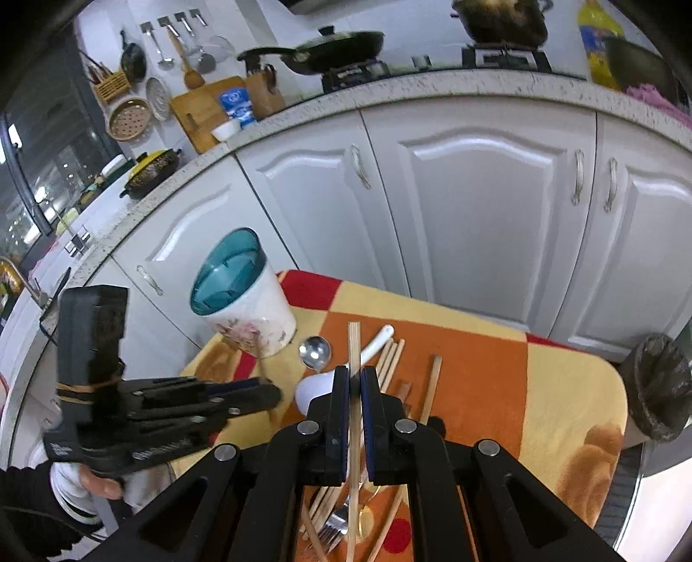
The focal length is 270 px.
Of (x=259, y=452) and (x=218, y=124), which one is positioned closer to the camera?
(x=259, y=452)

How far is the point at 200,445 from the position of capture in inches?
4.44

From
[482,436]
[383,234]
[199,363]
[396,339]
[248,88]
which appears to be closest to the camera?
[482,436]

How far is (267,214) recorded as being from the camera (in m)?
0.839

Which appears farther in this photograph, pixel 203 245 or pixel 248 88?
pixel 248 88

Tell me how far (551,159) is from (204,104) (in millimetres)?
1111

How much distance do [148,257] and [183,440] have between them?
25.31 inches

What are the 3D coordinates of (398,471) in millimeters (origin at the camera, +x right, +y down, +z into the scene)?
(14, 47, 65)

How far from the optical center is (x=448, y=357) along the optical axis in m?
0.273

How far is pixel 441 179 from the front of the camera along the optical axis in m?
0.464

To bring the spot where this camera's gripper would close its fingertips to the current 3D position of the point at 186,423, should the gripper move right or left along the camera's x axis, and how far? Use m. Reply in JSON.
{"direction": "left", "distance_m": 0.089}

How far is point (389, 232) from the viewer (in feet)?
2.134

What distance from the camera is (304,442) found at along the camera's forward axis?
72mm

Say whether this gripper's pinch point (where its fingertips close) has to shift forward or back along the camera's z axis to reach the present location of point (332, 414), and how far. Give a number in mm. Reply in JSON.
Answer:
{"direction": "back", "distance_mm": 42}

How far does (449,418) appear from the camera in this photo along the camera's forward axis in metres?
0.229

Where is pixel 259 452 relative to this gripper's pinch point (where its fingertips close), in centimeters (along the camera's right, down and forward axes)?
(-2.9, 0.9, -5.9)

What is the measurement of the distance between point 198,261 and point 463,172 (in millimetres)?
703

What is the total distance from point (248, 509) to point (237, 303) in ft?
0.839

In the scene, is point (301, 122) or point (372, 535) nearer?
point (372, 535)

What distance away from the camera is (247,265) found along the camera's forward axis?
35.3cm

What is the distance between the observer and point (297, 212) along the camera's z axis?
765mm

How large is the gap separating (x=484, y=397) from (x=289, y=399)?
22.0 centimetres

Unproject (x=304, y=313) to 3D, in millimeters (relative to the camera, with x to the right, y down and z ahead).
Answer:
(-66, 10, 396)

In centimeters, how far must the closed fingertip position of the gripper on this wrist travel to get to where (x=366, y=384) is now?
2.5

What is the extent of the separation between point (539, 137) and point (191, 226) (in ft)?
2.710

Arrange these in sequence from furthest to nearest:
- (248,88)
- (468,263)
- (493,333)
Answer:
1. (248,88)
2. (468,263)
3. (493,333)

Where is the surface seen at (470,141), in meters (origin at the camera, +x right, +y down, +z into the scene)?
(0.216, -0.293, 0.370)
